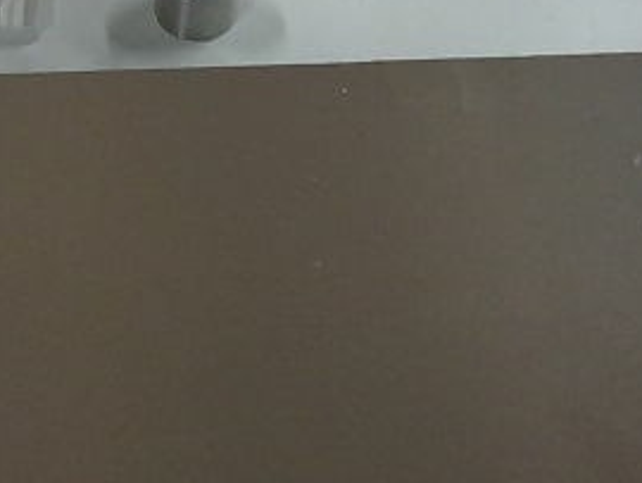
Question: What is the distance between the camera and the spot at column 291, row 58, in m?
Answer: around 0.738 m

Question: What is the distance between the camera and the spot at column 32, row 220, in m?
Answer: around 0.529 m

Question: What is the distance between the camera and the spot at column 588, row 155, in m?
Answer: around 0.592 m

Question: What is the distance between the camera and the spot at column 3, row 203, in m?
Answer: around 0.531 m

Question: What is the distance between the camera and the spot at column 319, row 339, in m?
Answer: around 0.514 m

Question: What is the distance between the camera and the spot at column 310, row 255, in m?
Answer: around 0.538 m

